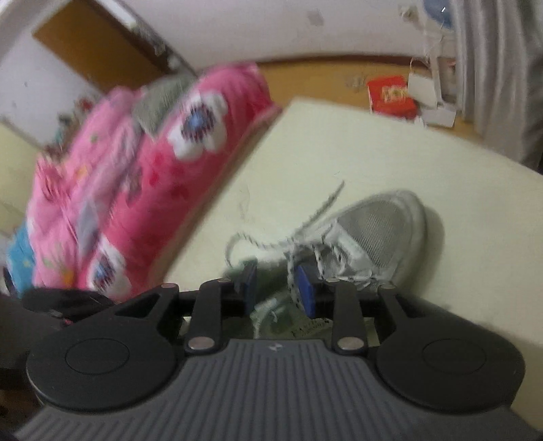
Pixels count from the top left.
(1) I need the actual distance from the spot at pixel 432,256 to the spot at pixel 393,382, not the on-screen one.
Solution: 232mm.
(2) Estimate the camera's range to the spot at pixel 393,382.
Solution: 41mm.
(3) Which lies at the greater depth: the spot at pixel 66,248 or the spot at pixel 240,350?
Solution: The spot at pixel 66,248.
